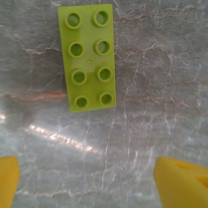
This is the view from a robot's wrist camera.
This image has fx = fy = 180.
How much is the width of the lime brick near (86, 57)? around 3.1 cm
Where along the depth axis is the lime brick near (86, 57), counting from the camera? around 10.7 cm
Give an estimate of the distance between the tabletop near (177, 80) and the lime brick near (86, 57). around 7.5 cm
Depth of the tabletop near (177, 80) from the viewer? around 13.4 cm
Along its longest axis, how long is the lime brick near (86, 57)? around 6.2 cm
